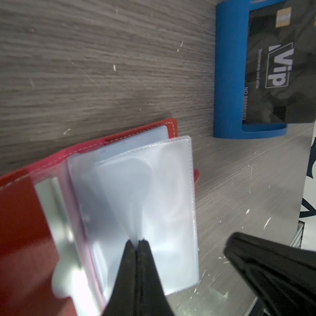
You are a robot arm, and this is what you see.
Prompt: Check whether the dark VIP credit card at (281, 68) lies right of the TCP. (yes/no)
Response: Yes.

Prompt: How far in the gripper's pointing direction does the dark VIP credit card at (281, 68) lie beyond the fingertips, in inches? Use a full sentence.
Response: In the gripper's forward direction, the gap from the tips to the dark VIP credit card at (281, 68) measures 3.6 in.

